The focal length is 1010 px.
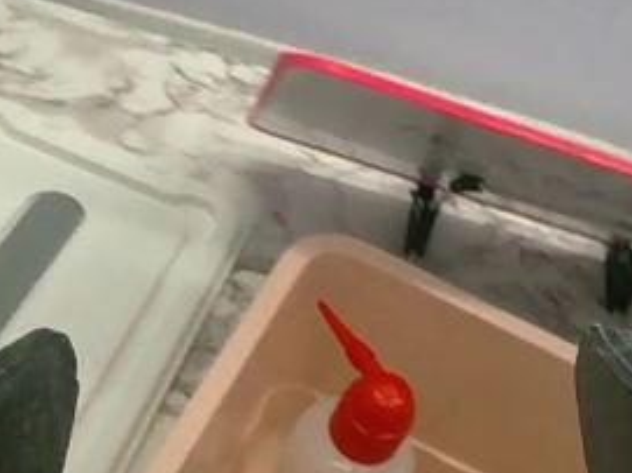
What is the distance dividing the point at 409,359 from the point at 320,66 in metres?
0.170

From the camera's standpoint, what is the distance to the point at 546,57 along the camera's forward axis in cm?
79.0

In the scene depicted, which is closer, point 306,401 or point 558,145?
point 558,145

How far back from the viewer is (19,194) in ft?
2.050

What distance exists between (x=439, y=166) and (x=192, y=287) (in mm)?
164

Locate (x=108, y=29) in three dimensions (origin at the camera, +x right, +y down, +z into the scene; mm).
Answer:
(-156, -157, 773)

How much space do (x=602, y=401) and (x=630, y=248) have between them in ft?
1.940

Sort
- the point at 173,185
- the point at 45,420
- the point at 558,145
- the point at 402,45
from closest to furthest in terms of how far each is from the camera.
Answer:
1. the point at 45,420
2. the point at 558,145
3. the point at 173,185
4. the point at 402,45

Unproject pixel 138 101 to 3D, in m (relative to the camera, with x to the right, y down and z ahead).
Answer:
(-0.125, -0.097, 0.728)

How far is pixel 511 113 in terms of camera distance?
2.736 ft

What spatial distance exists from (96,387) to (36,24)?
32.6cm

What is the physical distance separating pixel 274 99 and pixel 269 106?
0.030 metres

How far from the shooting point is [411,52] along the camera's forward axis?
0.806 m

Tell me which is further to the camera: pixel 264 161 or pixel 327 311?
pixel 264 161

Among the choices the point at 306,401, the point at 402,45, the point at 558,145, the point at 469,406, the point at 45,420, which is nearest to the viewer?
the point at 45,420

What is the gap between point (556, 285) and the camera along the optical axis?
709 mm

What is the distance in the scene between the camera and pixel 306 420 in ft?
1.507

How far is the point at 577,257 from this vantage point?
734 mm

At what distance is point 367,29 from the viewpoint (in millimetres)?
797

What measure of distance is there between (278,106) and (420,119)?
0.112m

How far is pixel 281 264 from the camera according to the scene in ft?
1.521

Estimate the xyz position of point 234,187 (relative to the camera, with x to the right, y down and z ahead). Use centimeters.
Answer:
(-5.4, -3.4, 69.4)
